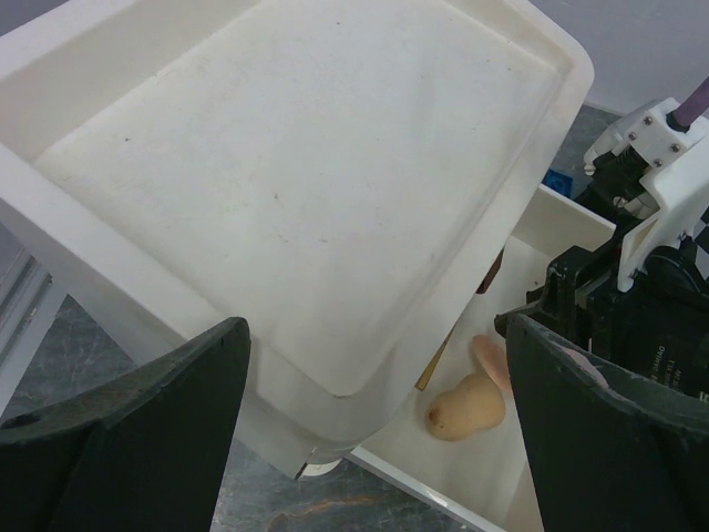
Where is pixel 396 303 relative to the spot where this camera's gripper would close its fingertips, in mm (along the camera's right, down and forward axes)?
(11, -4, 48)

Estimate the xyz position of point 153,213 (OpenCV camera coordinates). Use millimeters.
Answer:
(-81, -21, 198)

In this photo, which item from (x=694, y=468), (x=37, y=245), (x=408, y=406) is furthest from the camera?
(x=408, y=406)

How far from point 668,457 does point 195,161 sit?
0.656 feet

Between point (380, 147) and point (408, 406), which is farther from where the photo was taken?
point (408, 406)

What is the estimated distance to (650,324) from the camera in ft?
0.713

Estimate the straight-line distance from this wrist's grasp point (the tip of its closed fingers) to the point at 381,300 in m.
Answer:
0.047

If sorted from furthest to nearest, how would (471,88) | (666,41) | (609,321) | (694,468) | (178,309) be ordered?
(666,41) > (471,88) > (609,321) > (178,309) > (694,468)

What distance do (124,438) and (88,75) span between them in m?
0.179

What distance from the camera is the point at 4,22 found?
0.389 metres

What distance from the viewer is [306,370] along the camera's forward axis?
17.9 centimetres

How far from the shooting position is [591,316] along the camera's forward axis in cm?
22.5

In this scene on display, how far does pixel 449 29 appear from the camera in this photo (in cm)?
28.0

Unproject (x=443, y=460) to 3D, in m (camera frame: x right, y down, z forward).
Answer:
(0.062, 0.134, 0.326)

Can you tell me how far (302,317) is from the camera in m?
0.188

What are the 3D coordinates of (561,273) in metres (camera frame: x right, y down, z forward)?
(0.100, 0.003, 0.226)

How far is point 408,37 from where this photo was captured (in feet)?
0.885

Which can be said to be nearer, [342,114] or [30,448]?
[30,448]

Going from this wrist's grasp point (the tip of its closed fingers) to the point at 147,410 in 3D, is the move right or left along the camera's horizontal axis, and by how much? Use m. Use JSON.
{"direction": "left", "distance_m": 0.043}

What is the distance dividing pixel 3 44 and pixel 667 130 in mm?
253

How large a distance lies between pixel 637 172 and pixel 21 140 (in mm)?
248

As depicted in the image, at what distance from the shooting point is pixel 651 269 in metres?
0.221

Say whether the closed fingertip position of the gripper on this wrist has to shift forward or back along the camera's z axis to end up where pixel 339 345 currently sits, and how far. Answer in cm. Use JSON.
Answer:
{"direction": "forward", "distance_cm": 3.6}

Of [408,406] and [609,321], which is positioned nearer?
[609,321]

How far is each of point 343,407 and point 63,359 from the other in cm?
32.8

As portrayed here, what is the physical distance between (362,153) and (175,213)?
88 millimetres

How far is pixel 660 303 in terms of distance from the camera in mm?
220
